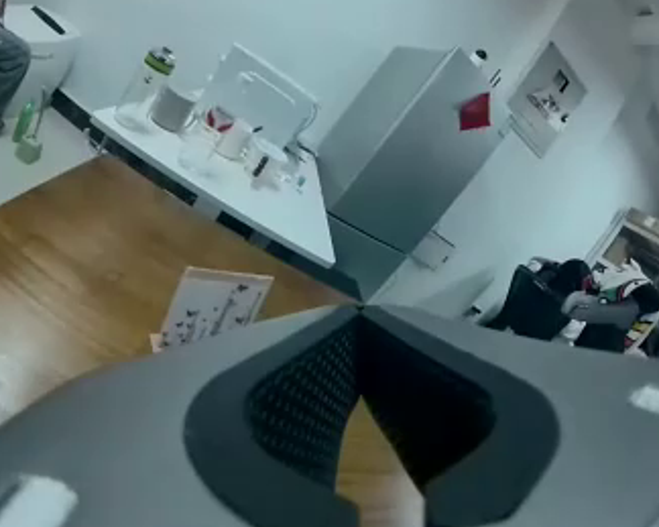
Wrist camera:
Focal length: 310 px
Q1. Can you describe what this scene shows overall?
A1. The view is tilted and shows a room with pale walls, a wood-look floor and a tall fridge beside a white table holding cups and a bottle. A pile of dark items sits off to the right, and part of a person's leg shows at the left edge. The grey and black gripper fills the bottom of the picture.

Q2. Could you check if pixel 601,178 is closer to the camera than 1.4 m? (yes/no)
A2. no

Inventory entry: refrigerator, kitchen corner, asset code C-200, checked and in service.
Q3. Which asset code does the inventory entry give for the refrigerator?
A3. The refrigerator's asset code is C-200.

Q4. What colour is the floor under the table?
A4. Wood brown

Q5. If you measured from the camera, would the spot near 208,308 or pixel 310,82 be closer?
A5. spot near 208,308

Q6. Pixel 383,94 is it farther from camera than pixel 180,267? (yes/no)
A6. yes

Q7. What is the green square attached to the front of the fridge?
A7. The piece attached to the fridge is red, not green, and it's unclear exactly what it is.

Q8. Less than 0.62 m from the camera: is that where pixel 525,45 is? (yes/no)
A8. no

